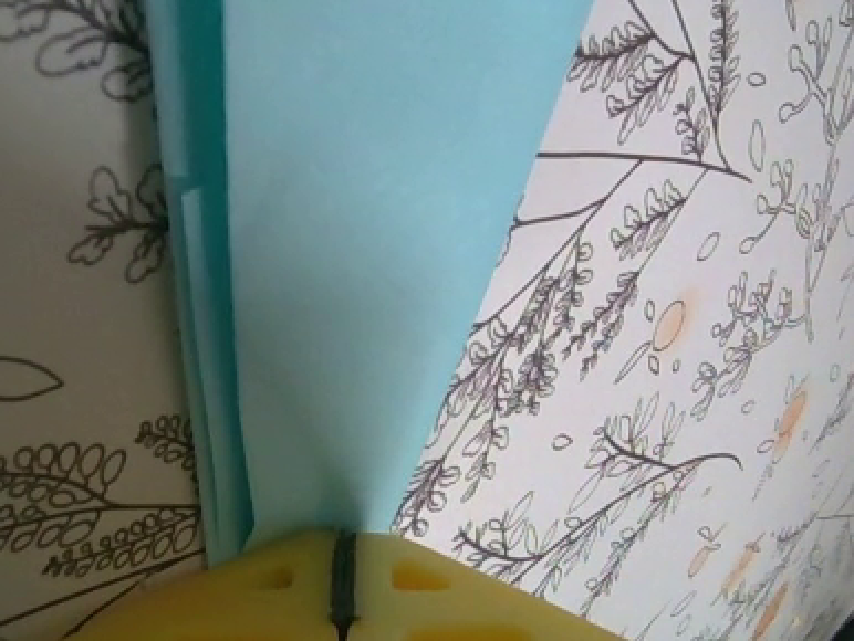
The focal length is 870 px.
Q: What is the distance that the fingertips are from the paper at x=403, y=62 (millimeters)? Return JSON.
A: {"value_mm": 56}
